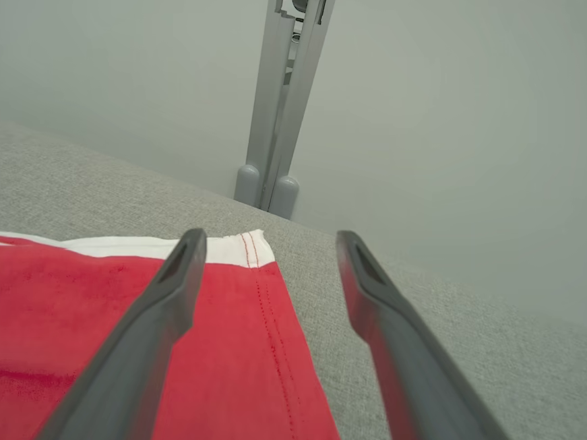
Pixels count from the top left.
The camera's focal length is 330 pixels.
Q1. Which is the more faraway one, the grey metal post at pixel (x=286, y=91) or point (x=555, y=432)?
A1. grey metal post at pixel (x=286, y=91)

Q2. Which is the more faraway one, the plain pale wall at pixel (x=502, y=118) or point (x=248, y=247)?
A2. plain pale wall at pixel (x=502, y=118)

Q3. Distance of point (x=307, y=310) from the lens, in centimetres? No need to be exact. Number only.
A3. 21

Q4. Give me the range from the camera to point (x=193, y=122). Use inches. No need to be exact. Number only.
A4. 21

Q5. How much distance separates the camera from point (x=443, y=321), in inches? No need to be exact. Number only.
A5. 9

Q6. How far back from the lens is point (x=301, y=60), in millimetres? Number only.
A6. 448

